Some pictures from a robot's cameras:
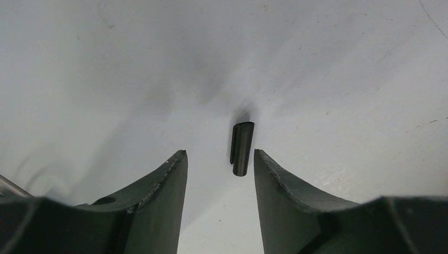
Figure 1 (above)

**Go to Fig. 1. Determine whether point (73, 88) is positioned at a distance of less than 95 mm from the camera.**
No

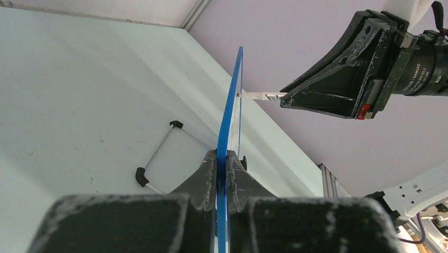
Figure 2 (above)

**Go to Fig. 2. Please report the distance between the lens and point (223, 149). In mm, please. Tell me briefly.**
The range from the camera to point (223, 149) is 131 mm.

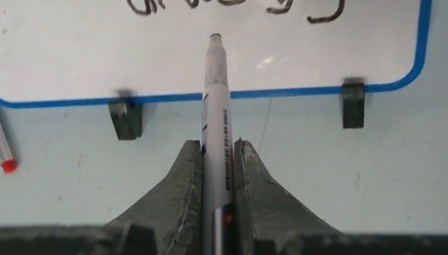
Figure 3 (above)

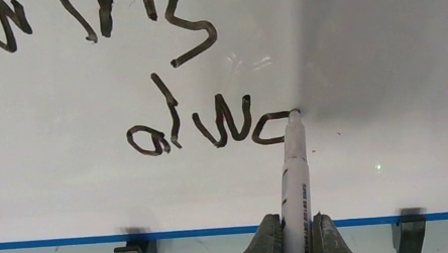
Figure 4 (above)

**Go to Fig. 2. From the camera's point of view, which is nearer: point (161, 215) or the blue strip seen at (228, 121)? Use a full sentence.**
Comparing how far point (161, 215) and the blue strip seen at (228, 121) are from the camera, the nearer is point (161, 215).

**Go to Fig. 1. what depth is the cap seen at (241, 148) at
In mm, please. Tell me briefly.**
The depth of the cap seen at (241, 148) is 176 mm.

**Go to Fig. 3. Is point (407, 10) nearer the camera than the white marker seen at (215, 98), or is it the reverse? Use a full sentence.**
Of point (407, 10) and the white marker seen at (215, 98), the camera is closer to the white marker seen at (215, 98).

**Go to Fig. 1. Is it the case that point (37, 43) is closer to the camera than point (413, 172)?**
Yes

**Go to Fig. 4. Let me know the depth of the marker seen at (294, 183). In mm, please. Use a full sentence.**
The z-distance from the camera to the marker seen at (294, 183) is 146 mm.

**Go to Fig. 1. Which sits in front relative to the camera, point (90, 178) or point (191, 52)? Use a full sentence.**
Between point (191, 52) and point (90, 178), the nearer to the camera turns out to be point (191, 52).

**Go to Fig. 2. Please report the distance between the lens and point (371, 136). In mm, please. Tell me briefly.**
Measured from the camera, point (371, 136) is 773 mm away.

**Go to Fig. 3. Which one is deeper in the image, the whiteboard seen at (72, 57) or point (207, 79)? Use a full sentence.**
For point (207, 79) versus the whiteboard seen at (72, 57), the deeper object is the whiteboard seen at (72, 57).

